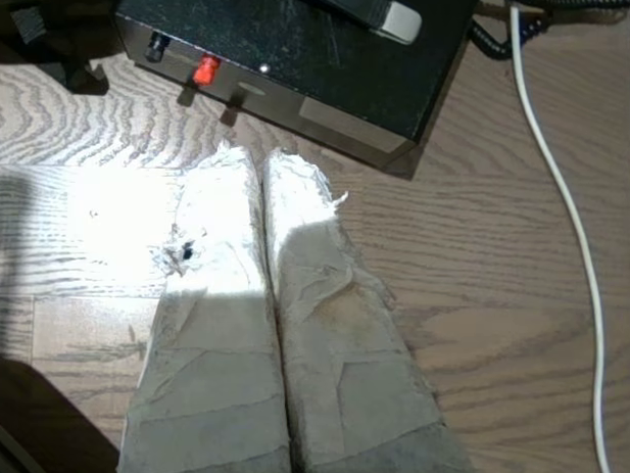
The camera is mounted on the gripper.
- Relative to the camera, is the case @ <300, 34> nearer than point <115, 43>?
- yes
